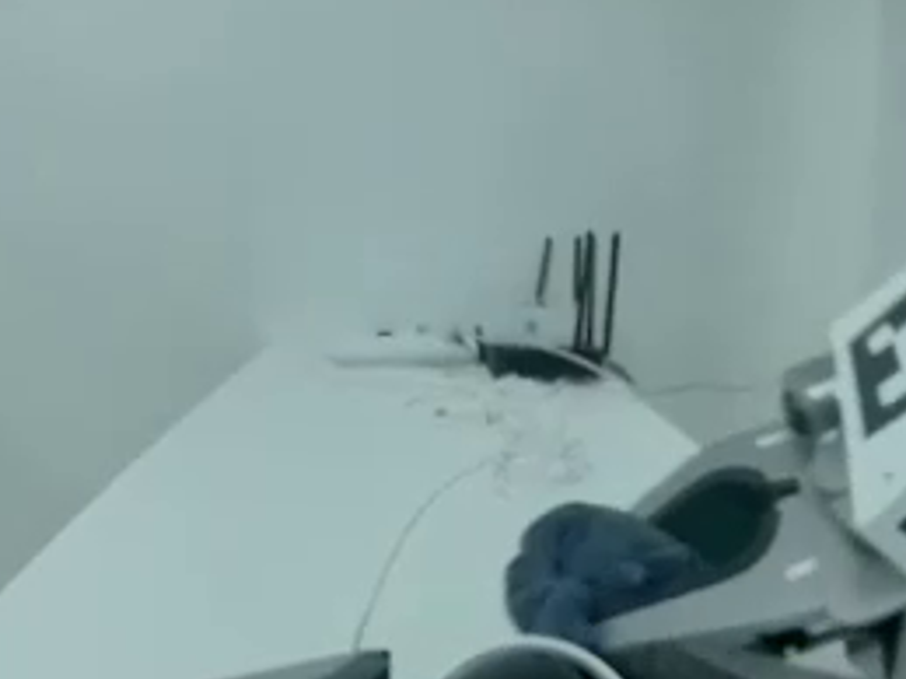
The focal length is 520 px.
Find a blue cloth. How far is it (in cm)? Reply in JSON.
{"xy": [589, 568], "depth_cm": 20.1}
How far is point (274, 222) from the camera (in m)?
0.858
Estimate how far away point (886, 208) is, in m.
0.830
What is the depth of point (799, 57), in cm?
88.2
